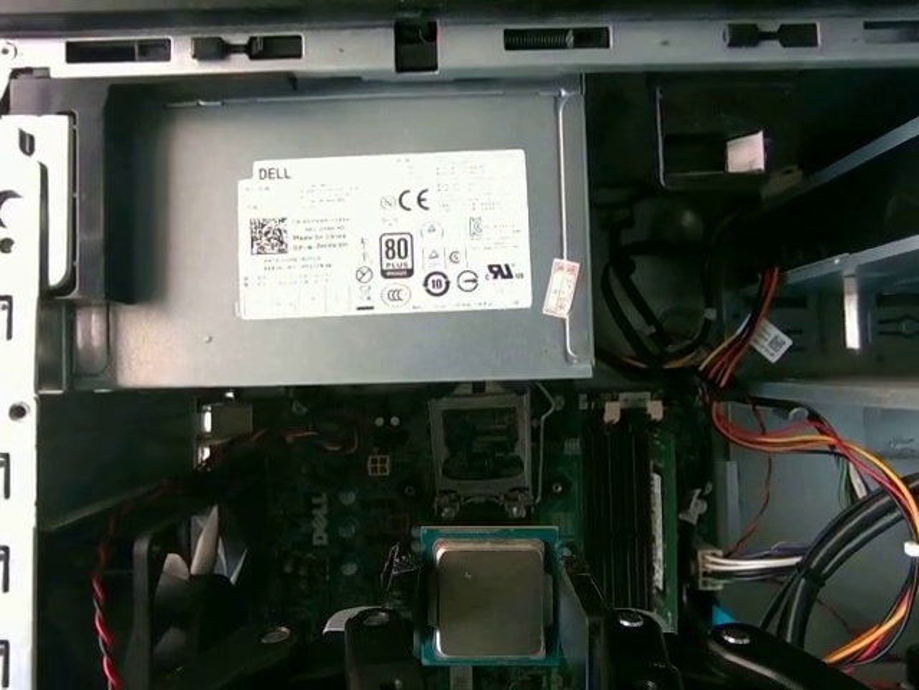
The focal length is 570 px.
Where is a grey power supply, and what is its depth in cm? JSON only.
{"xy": [345, 230], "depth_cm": 15.2}
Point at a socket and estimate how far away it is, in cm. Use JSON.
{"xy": [481, 440], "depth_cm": 29.2}
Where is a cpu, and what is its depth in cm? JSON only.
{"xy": [490, 598], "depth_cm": 15.1}
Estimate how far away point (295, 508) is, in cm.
29.1
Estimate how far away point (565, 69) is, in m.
0.146
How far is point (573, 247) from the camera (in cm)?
15.2
